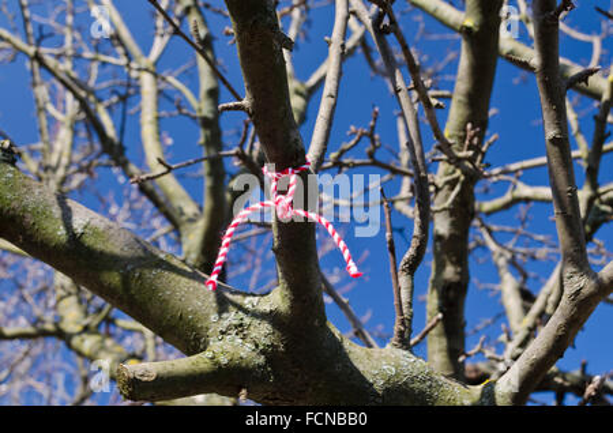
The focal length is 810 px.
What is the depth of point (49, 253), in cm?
68.7
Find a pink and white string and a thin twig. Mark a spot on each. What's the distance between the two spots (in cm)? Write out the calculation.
Pink and white string: at (284, 217), depth ≈ 61.9 cm
Thin twig: at (394, 278), depth ≈ 73.9 cm
Difference across the image ≈ 11.3 cm
Depth difference = 73.9 - 61.9 = 12.0 cm
Straight-line distance = √(difference across the image² + depth difference²) = √(11.3² + 12.0²) = 16.5 cm
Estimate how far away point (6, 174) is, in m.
0.701
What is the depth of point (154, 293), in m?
0.689
